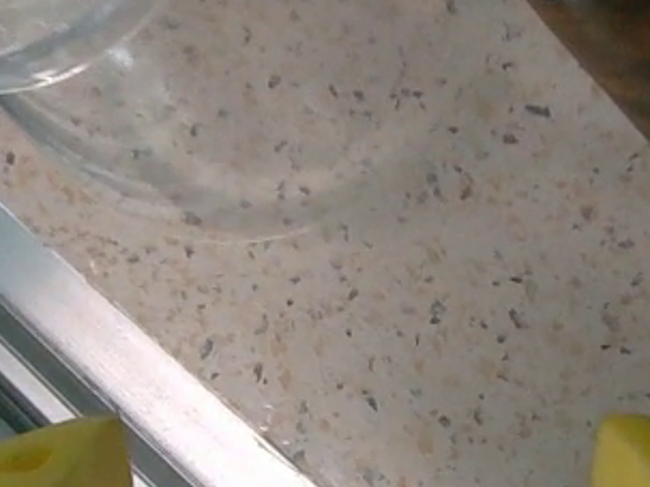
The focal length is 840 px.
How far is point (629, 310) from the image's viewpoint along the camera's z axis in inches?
7.02

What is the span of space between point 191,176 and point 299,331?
4.6 centimetres

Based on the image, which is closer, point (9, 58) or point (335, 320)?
point (335, 320)

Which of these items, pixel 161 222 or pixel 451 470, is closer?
pixel 451 470

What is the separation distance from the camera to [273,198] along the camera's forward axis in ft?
0.661

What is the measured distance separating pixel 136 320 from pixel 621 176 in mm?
118

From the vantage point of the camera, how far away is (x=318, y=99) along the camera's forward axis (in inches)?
7.90

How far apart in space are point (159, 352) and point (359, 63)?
3.33 inches

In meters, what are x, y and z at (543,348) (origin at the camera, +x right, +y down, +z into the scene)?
(0.047, 0.022, 0.182)

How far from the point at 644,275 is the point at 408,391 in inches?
2.23

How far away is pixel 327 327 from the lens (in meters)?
0.195

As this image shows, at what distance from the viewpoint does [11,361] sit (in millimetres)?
217

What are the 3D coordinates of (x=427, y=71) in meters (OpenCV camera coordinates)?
(0.024, -0.040, 0.194)

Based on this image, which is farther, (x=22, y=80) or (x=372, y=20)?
(x=22, y=80)

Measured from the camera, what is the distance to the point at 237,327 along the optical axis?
201 mm

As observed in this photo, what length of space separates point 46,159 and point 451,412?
0.394ft

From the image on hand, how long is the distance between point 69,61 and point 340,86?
0.245ft

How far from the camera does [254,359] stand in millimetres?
199

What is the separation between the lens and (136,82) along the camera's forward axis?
214 mm

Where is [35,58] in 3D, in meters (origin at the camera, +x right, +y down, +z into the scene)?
(-0.077, -0.049, 0.222)

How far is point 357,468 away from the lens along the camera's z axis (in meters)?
0.191
